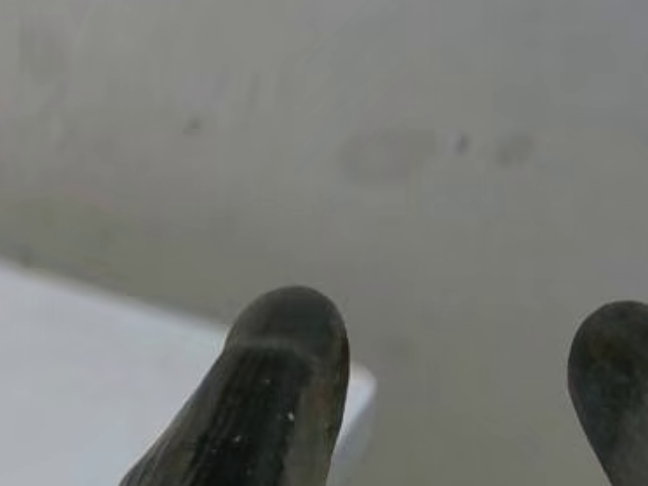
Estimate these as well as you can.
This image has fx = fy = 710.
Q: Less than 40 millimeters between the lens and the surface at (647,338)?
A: No
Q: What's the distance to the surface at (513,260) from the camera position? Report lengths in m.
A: 0.537
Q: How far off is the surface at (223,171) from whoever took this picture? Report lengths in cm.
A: 61.9
